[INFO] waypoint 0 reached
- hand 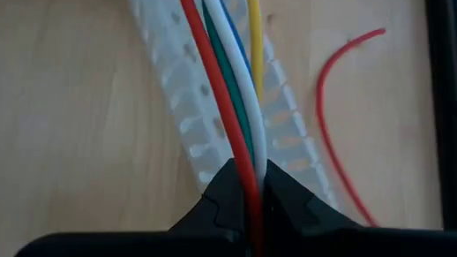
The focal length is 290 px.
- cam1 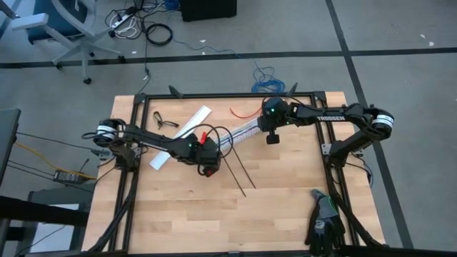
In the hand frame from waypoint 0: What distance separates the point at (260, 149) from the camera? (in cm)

approx. 8.7 cm

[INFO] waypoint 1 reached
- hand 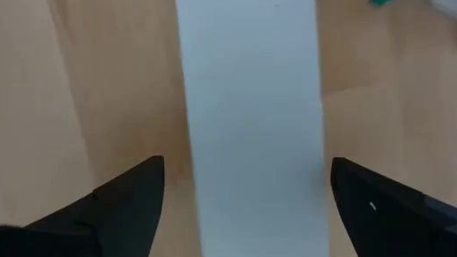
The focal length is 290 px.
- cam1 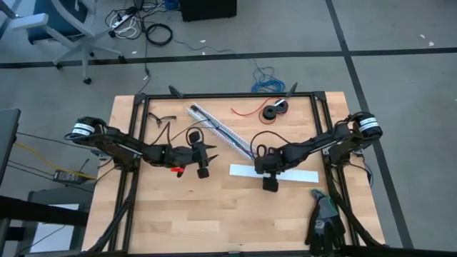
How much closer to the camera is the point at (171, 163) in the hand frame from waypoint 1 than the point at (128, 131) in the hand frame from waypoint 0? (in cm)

4.1 cm

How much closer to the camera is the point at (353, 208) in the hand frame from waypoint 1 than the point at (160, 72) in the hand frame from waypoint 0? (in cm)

9.1 cm

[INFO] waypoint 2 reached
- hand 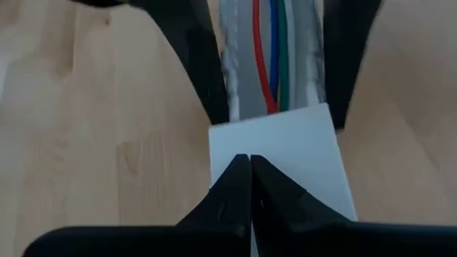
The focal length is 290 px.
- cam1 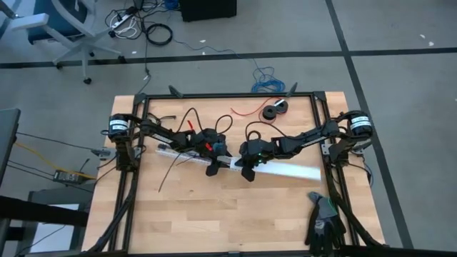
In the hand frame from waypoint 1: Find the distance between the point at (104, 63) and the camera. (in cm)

approx. 12.5 cm

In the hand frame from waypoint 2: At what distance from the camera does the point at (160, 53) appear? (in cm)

approx. 20.0 cm

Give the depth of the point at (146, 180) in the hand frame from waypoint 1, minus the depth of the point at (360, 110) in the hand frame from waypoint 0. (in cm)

-15.6 cm

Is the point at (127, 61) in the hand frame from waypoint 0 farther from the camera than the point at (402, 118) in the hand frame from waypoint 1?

yes

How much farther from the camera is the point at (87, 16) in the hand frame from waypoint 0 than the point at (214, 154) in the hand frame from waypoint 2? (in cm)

6.6 cm

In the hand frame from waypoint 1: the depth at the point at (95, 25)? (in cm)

approx. 12.3 cm

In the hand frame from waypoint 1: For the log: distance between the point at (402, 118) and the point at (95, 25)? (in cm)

approx. 14.0 cm

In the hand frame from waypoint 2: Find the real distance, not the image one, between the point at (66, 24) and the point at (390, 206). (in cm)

approx. 29.7 cm

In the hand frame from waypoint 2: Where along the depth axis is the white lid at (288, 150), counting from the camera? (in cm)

approx. 9.7 cm

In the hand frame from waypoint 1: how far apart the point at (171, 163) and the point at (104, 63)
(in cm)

approx. 5.4 cm

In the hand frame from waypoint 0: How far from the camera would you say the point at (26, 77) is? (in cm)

approx. 15.3 cm

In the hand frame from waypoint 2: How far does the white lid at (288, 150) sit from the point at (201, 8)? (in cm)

approx. 6.1 cm

